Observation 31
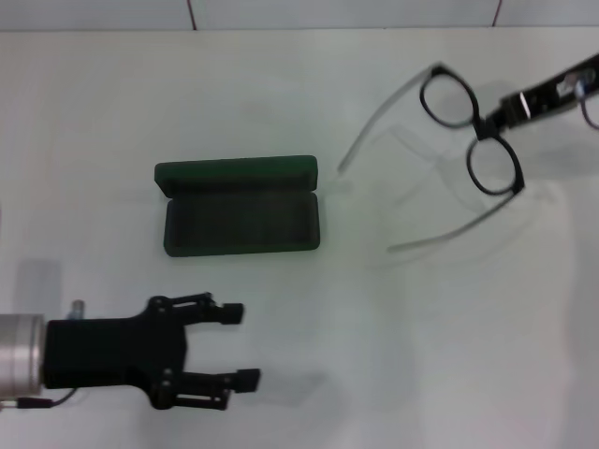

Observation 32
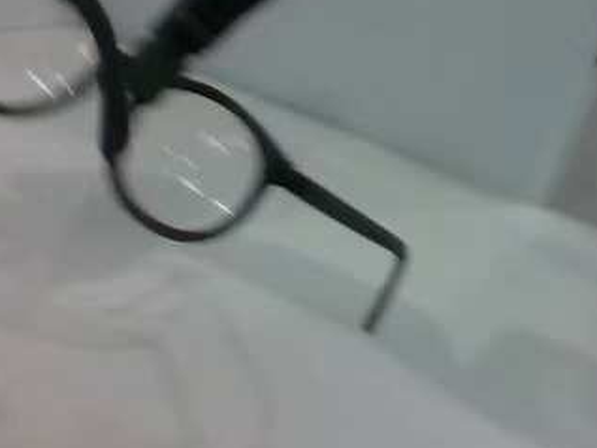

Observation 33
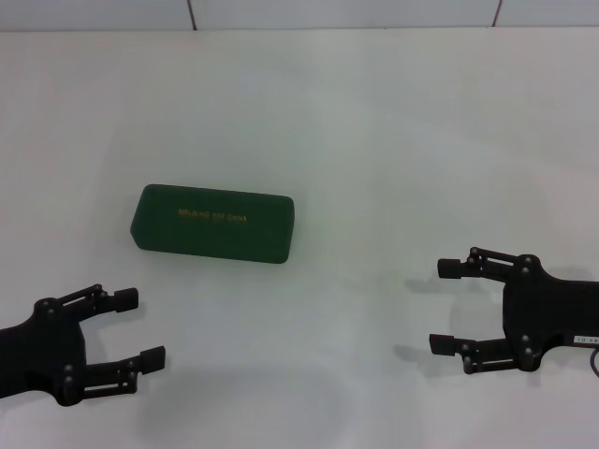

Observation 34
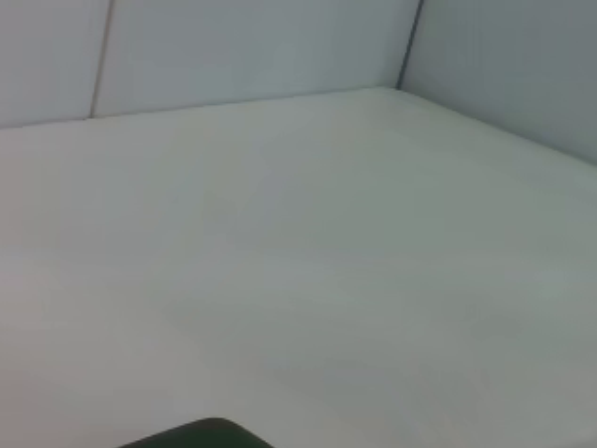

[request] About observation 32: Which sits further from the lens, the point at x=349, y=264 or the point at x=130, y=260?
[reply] the point at x=349, y=264
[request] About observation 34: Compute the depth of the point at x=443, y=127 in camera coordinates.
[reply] 927 millimeters
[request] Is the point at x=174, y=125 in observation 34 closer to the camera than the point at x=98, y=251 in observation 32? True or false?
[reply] false
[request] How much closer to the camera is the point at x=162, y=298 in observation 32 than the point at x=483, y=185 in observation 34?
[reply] 303 millimeters
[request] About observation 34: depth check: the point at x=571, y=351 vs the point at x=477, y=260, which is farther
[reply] the point at x=477, y=260
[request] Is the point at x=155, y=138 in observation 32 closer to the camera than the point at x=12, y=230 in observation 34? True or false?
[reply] false
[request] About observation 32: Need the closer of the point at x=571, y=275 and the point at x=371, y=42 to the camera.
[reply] the point at x=571, y=275
